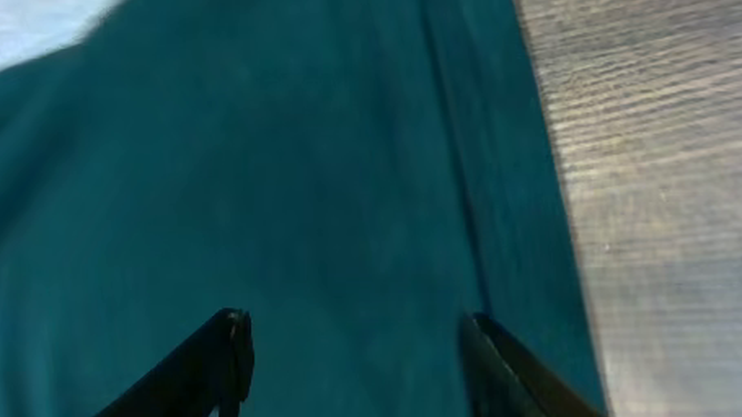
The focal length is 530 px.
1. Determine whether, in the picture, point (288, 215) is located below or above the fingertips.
above
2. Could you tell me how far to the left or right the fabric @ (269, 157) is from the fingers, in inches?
left 1.1 inches
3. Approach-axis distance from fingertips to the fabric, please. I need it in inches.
3.1 inches
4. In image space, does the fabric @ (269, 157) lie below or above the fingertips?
above
